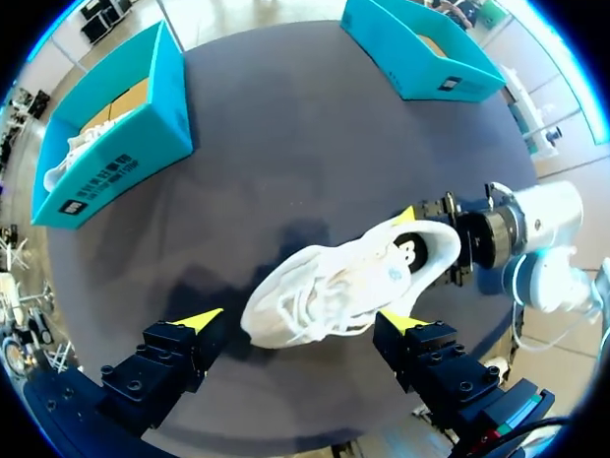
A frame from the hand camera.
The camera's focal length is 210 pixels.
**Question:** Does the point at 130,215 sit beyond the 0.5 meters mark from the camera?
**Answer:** no

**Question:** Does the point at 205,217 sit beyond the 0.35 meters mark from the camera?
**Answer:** no

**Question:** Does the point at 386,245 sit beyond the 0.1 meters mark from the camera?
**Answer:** yes

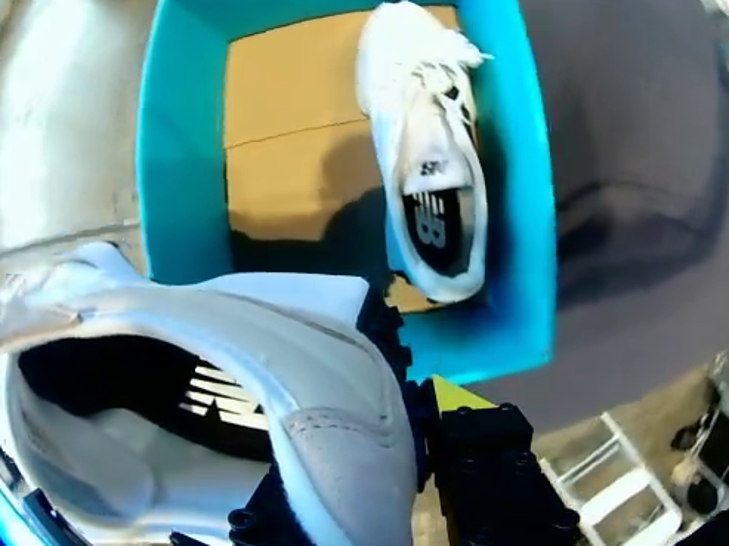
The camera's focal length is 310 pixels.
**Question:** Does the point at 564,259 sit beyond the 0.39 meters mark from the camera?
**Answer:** no

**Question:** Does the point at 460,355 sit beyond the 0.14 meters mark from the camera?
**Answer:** yes

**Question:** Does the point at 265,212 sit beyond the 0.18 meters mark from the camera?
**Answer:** yes

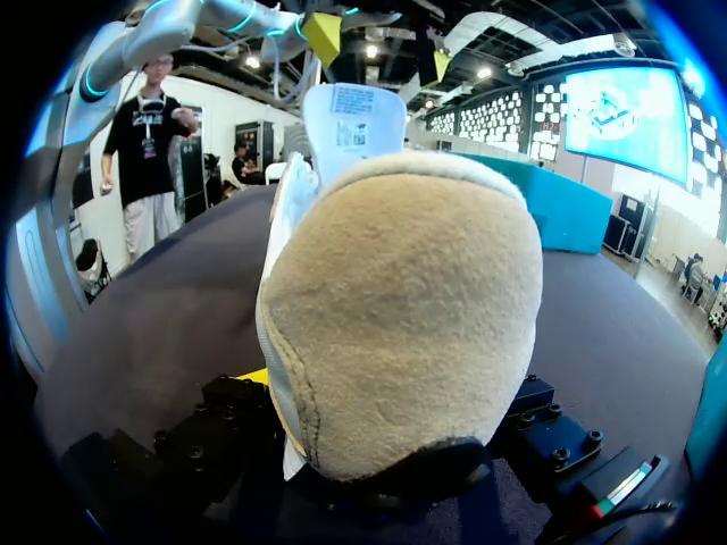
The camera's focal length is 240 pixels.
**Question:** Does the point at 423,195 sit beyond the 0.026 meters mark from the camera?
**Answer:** yes

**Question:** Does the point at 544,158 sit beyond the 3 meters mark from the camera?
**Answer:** yes

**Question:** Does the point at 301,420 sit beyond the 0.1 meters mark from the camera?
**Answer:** no

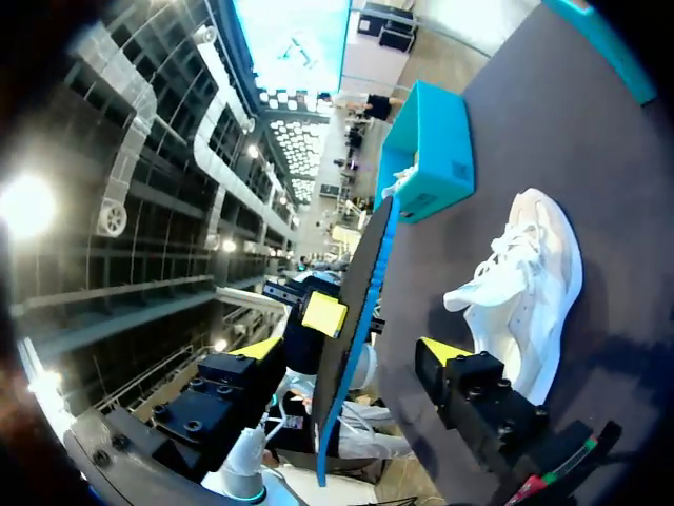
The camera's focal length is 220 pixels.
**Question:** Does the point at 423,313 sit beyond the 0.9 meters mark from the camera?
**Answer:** no

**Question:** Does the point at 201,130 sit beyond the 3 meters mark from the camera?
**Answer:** yes

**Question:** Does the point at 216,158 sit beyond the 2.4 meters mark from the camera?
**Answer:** yes

